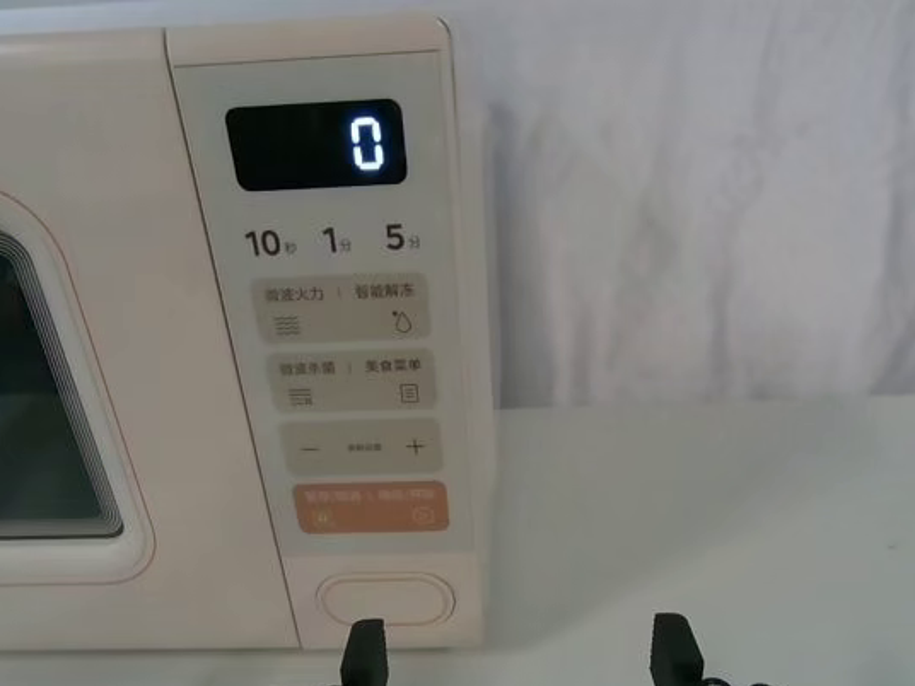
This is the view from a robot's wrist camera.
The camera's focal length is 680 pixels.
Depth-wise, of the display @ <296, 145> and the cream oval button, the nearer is the display.
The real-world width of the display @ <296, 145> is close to 0.023 meters.
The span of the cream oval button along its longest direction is 0.056 meters.
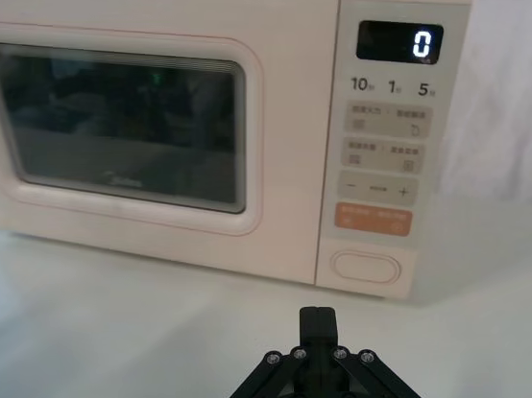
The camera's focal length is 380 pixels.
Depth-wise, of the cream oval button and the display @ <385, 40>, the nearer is the display.
